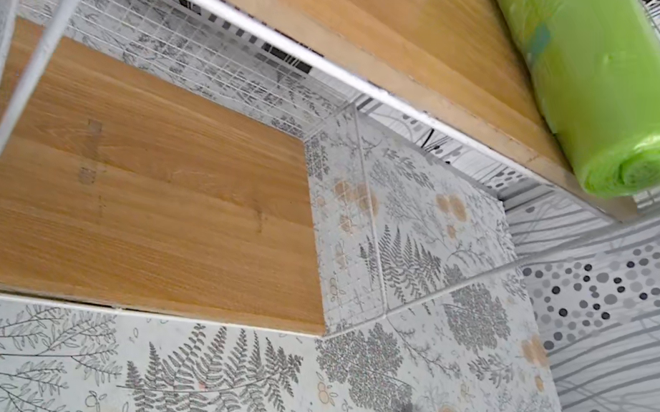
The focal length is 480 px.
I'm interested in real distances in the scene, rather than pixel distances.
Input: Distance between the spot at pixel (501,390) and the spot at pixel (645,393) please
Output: That's roughly 244 millimeters.
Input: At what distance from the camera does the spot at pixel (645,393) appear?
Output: It's about 735 millimeters away.
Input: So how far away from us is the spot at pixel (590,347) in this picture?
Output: About 790 millimeters.
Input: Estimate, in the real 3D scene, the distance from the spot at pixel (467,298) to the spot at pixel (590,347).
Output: 261 millimeters or so.
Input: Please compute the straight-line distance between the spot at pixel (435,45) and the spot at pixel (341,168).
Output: ~376 millimeters
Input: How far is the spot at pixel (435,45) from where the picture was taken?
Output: 190 millimeters, roughly.
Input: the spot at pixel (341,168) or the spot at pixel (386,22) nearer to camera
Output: Pretty sure it's the spot at pixel (386,22).
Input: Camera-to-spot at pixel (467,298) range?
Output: 654 millimeters or so.
